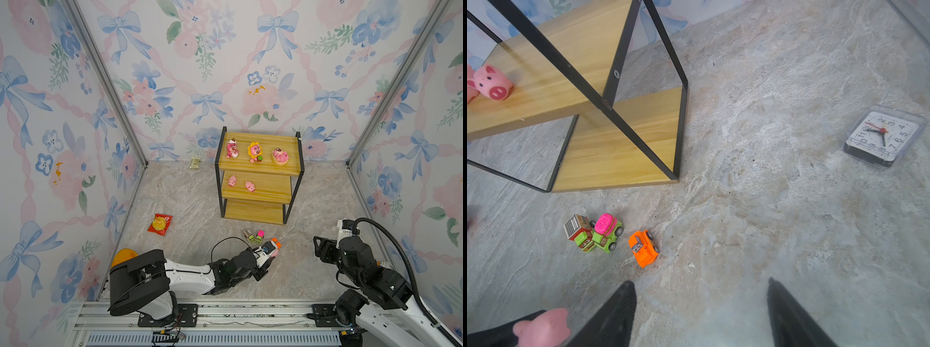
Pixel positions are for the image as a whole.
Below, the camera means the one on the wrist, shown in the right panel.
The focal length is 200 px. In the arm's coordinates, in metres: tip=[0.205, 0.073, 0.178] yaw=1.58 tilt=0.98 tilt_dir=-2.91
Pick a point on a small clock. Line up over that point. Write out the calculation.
Small clock: pixel (885, 136)
Where the gripper would land: (744, 289)
Error right in the picture ~ 0.184 m
Error up in the picture ~ 0.147 m
Picture right, in the arm's axes = (cos(yaw), sin(yaw)) = (cos(1.58), sin(1.58)) = (-0.009, 1.000)
Picture up, in the arm's axes = (-sin(yaw), cos(yaw)) = (-1.000, -0.009)
Move = error right * picture right + error up * picture up = 0.184 * (-0.009, 1.000) + 0.147 * (-1.000, -0.009) = (-0.149, 0.183) m
Goal = tip + move = (0.205, 0.073) + (-0.149, 0.183) = (0.056, 0.256) m
Distance to move = sqrt((-0.149)**2 + 0.183**2) = 0.236 m
Lined up before the move (within 0.02 m)? 0.236 >= 0.02, so no
